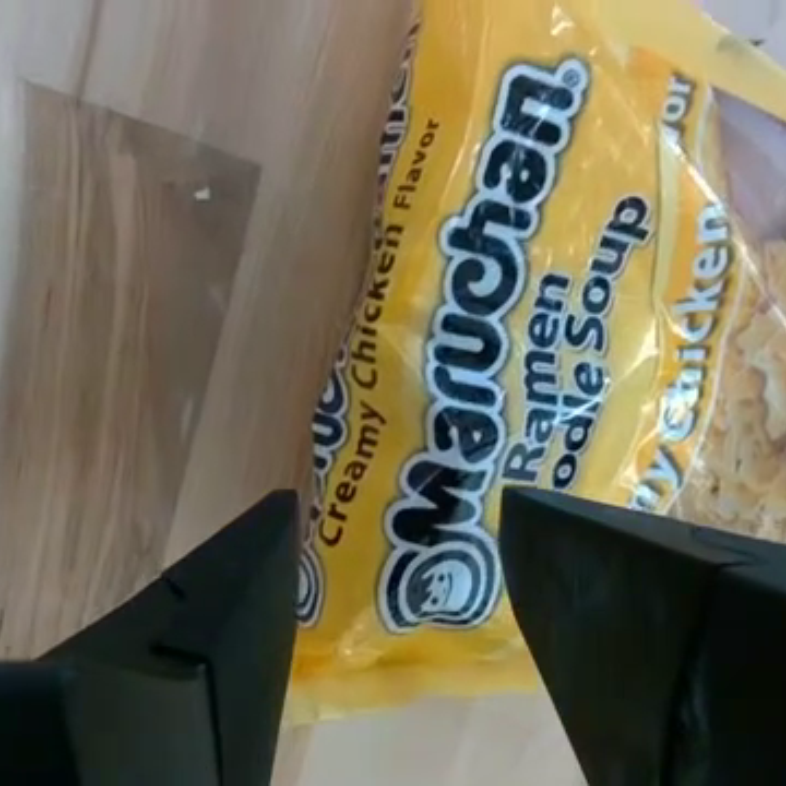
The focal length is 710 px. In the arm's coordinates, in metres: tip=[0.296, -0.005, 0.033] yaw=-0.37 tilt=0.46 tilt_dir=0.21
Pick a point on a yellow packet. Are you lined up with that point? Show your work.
Yellow packet: at (605, 341)
Where the gripper would land: (384, 515)
Error right in the picture: about 0.042 m
Error up in the picture: about 0.027 m
Picture right, in the arm's axes = (cos(yaw), sin(yaw)) = (cos(-0.37), sin(-0.37)) = (0.932, -0.362)
Picture up, in the arm's axes = (-sin(yaw), cos(yaw)) = (0.362, 0.932)
Move = error right * picture right + error up * picture up = 0.042 * (0.932, -0.362) + 0.027 * (0.362, 0.932) = (0.049, 0.010) m
Goal = tip + move = (0.296, -0.005) + (0.049, 0.010) = (0.345, 0.005) m
Distance to move = sqrt(0.049^2 + 0.010^2) = 0.050 m
Lined up (within 0.02 m)? 0.050 >= 0.02, so no
